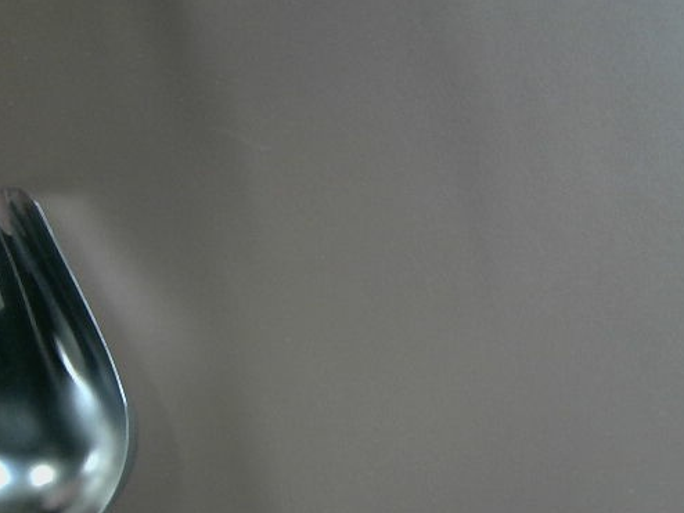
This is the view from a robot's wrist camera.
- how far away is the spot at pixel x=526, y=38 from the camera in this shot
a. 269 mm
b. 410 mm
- a
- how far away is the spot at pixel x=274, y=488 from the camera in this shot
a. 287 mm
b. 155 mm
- a
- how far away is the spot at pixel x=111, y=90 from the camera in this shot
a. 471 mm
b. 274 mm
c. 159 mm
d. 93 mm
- b
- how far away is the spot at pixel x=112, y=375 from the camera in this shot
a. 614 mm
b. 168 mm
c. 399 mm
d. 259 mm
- d
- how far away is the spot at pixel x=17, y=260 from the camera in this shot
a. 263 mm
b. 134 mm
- a
